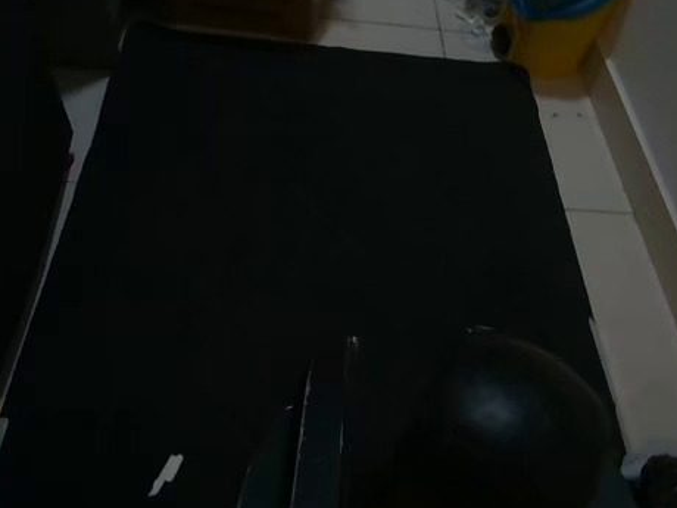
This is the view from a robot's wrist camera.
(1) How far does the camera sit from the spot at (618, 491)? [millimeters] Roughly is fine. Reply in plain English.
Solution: Its depth is about 71 mm.
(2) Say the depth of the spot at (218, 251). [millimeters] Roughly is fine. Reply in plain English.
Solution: 932 mm from the camera.
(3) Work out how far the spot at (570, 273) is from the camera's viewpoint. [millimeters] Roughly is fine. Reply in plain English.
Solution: 987 mm from the camera.
